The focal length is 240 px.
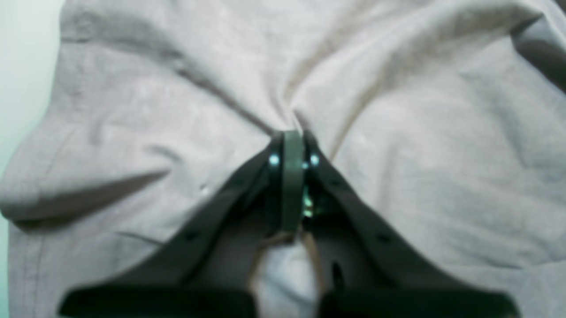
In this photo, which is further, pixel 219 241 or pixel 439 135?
pixel 439 135

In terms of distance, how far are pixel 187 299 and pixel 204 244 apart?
0.020 meters

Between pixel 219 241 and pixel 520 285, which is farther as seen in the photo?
pixel 520 285

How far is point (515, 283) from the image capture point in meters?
0.127

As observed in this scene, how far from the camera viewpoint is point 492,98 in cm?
13.5

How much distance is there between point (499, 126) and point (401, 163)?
0.062 meters

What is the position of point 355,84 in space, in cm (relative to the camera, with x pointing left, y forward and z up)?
(-3.7, 13.1, 4.2)

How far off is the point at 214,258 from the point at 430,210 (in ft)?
0.384

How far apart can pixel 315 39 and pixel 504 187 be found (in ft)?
0.439

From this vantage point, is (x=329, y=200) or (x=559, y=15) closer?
(x=329, y=200)

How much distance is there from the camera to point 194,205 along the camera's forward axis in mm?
117

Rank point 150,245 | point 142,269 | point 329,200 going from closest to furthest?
point 142,269 → point 329,200 → point 150,245

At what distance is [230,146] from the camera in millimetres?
124

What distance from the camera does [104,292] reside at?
41 mm

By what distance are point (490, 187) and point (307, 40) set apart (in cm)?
13.0

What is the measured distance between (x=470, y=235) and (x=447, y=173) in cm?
3.4

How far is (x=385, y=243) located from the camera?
6.1 cm

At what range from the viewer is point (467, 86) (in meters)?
0.137

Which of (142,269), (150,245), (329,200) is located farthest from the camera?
(150,245)

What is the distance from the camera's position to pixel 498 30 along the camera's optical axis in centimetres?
13.9

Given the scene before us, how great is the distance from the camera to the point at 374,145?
0.131 m

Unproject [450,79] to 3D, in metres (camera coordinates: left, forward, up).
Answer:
(-0.095, 0.139, 0.048)

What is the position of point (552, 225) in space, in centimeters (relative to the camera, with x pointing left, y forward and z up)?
(-14.5, 12.9, -3.5)
